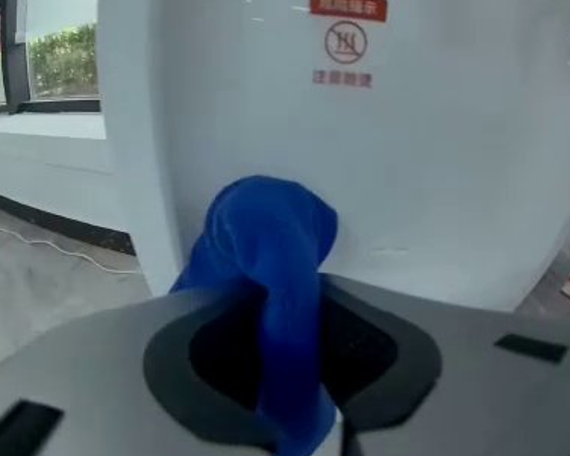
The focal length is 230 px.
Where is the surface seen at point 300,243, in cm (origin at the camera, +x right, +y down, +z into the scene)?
(0.7, 0.7, 10.0)

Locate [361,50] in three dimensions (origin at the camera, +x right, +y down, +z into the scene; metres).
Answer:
(0.034, -0.074, 0.076)

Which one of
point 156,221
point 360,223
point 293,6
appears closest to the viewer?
point 293,6

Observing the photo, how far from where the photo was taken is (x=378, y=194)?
0.390 ft

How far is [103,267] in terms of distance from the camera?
0.675 metres

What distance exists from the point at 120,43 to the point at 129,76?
0.044ft

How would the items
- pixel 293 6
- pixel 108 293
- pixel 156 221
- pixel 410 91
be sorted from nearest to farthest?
pixel 293 6 → pixel 410 91 → pixel 156 221 → pixel 108 293

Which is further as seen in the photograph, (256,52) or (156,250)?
(156,250)

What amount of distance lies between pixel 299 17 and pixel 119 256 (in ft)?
2.881

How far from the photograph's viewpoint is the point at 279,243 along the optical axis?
97 millimetres

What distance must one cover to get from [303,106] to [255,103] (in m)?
0.022

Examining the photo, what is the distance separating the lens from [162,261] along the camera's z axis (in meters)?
0.124

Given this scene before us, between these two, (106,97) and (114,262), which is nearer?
(106,97)

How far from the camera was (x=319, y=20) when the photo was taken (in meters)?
0.069

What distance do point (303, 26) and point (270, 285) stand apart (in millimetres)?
108

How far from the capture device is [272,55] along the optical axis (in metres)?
0.078

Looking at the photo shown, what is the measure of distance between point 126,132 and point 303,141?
0.079 m

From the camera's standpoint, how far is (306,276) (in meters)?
0.098

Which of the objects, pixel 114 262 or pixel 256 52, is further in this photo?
pixel 114 262

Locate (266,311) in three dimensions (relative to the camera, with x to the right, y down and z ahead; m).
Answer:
(-0.008, 0.034, 0.094)

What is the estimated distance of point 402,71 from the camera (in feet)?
0.263

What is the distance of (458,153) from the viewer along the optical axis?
0.103 meters

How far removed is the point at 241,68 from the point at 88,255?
92.1cm
